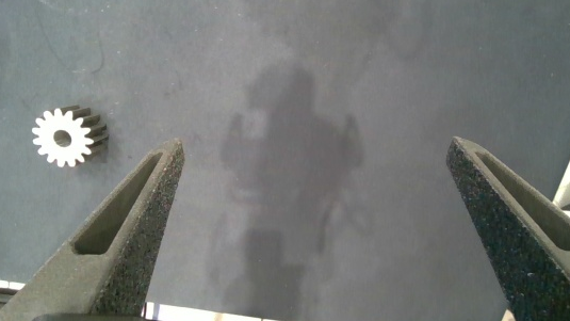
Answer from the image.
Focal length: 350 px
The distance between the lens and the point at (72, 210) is 34.2 centimeters.
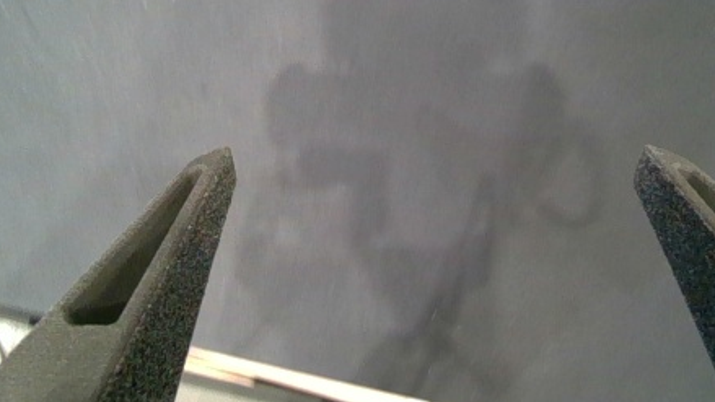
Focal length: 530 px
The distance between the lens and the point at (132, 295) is 8.4 centimeters.
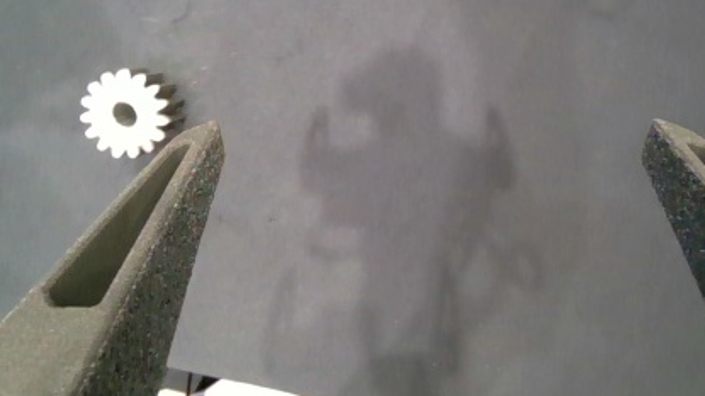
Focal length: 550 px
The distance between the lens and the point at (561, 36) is 32.3 centimeters.
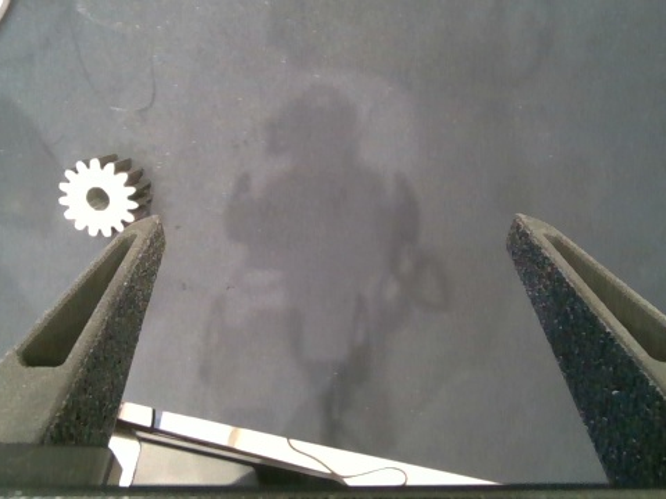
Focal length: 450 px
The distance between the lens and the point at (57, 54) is 27.6 centimeters.
